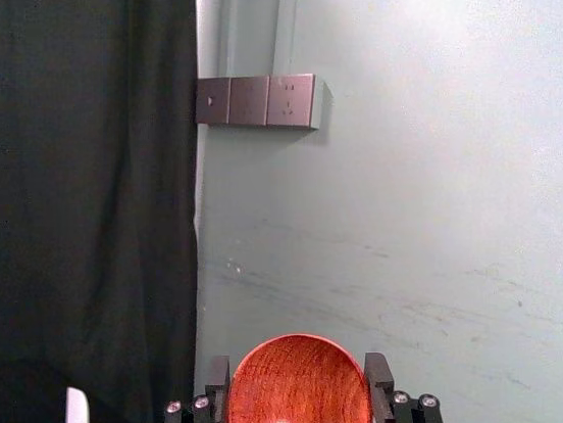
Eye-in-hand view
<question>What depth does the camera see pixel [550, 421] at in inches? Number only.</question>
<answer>22.3</answer>
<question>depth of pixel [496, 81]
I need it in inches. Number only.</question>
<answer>22.4</answer>
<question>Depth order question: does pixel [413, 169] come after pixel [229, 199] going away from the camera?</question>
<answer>No.</answer>
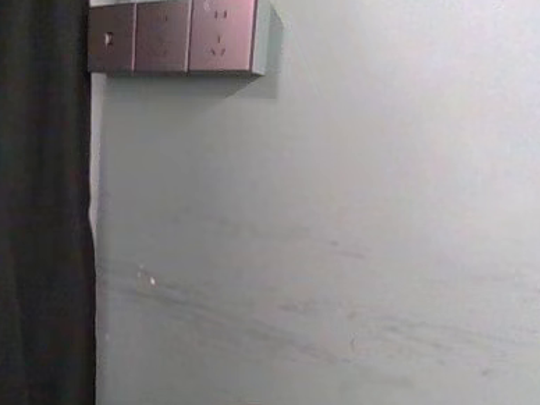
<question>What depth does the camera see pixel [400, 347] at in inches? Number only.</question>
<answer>25.1</answer>
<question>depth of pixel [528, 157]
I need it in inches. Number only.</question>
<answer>22.5</answer>
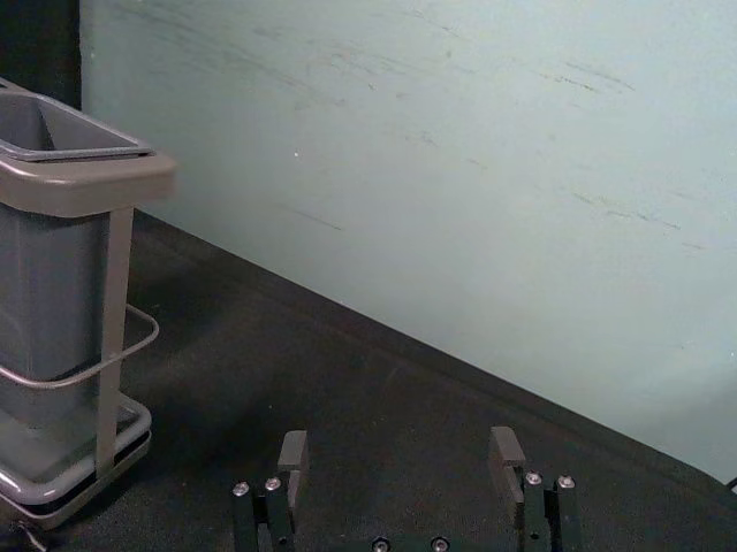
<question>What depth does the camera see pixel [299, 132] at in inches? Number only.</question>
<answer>27.9</answer>
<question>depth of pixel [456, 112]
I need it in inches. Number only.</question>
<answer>24.8</answer>
